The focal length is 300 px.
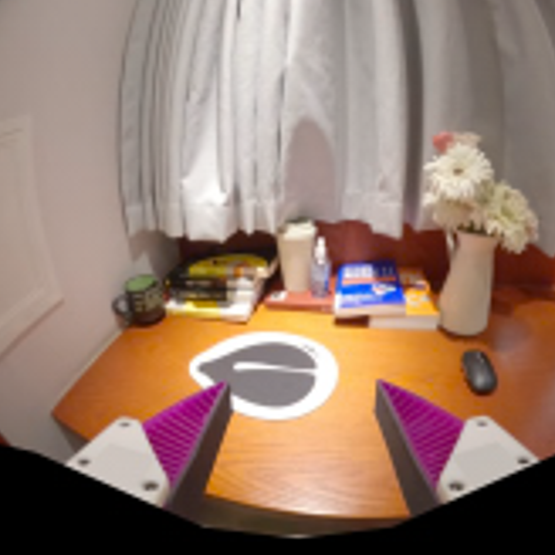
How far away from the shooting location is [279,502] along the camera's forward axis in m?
0.285

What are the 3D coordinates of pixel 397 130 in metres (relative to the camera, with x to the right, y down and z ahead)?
(0.213, -0.266, 0.455)

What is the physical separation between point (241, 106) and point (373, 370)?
0.533 metres

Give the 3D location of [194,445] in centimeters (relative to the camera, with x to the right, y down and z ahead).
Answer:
(-3.2, 6.3, 9.5)

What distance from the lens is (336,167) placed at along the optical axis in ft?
1.959

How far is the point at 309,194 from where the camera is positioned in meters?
0.621

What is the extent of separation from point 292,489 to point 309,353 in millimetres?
265

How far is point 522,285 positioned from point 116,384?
1053mm

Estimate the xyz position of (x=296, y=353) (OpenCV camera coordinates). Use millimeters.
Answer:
(33, 141, 535)

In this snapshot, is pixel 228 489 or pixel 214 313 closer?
pixel 228 489

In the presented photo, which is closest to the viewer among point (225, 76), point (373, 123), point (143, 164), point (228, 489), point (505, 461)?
point (505, 461)

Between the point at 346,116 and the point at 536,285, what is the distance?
0.738 meters

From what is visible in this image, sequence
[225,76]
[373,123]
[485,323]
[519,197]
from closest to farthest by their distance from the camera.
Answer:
[519,197] → [225,76] → [485,323] → [373,123]

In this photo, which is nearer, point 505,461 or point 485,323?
point 505,461

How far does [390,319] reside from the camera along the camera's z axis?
0.567 metres

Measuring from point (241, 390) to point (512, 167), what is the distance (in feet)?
2.520

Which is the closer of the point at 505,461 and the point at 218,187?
the point at 505,461

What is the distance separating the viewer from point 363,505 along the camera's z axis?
264 millimetres

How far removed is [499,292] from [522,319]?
0.448 feet

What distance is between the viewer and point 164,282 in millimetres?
722

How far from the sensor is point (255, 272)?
0.664 metres

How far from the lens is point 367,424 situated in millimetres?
380

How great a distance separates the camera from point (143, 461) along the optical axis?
7.6 centimetres
